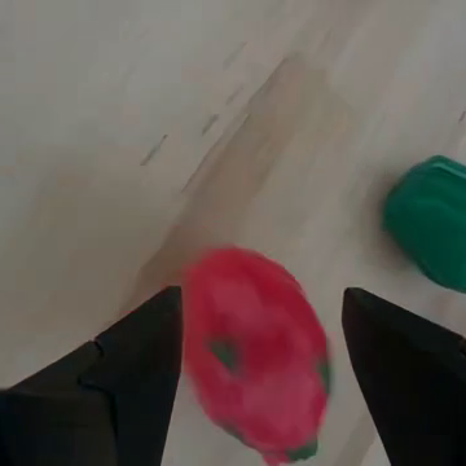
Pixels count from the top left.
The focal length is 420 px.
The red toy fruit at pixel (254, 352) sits 1.6cm from the gripper's fingertips.
